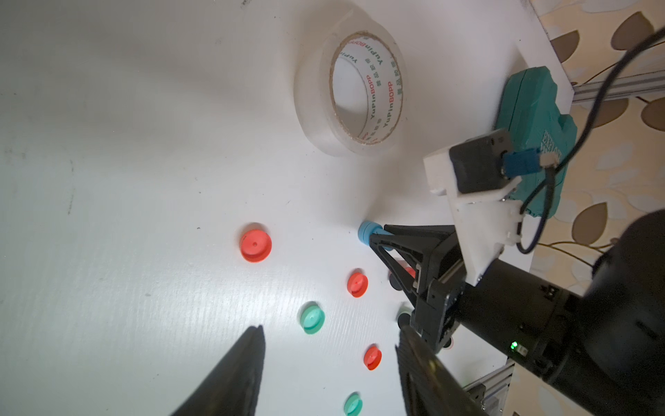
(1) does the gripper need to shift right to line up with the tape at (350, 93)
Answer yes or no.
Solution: Yes.
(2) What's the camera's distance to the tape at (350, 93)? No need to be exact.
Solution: Around 23 centimeters.
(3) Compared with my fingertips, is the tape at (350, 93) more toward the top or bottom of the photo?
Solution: Top.
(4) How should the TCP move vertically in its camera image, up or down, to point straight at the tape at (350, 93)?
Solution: Up.
